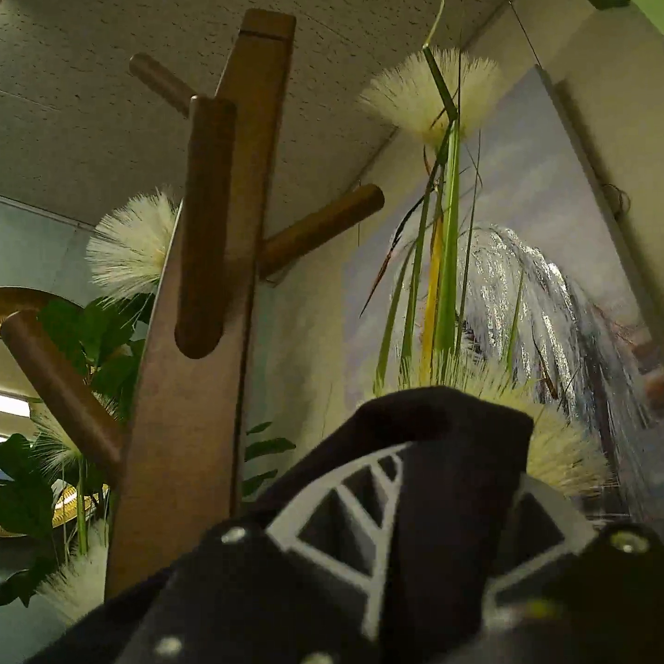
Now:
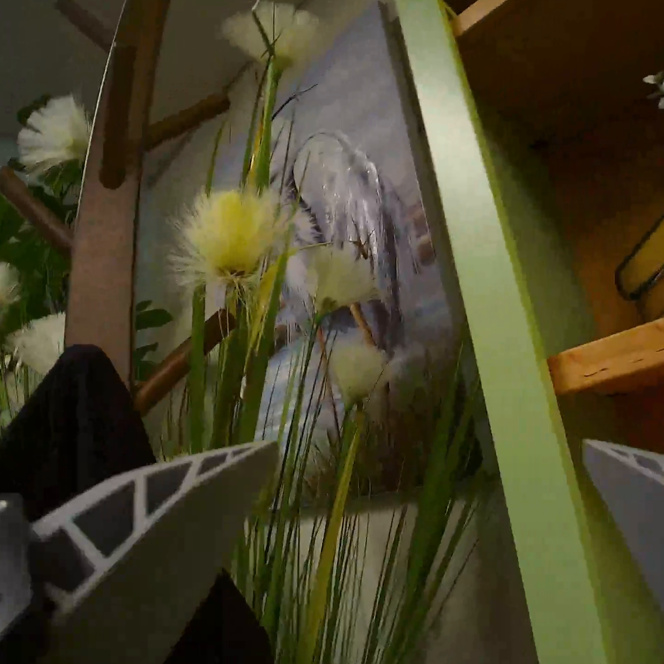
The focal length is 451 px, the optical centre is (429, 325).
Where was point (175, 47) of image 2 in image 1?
[299, 142]
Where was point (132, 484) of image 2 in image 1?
on the gripper
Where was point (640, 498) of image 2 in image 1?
on the gripper
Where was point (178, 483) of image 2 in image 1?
on the gripper
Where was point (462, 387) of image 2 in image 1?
out of view
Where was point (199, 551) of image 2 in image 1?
on the gripper
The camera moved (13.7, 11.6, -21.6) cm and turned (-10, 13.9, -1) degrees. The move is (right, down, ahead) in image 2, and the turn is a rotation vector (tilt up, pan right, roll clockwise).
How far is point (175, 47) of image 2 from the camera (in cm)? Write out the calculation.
Same point in image 1: (299, 142)
Lens distortion: too large to triangulate
Estimated depth ~ 134.1 cm
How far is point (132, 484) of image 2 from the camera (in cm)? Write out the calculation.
Same point in image 1: it moves with the camera, so can't triangulate
Estimated depth ~ 7.3 cm
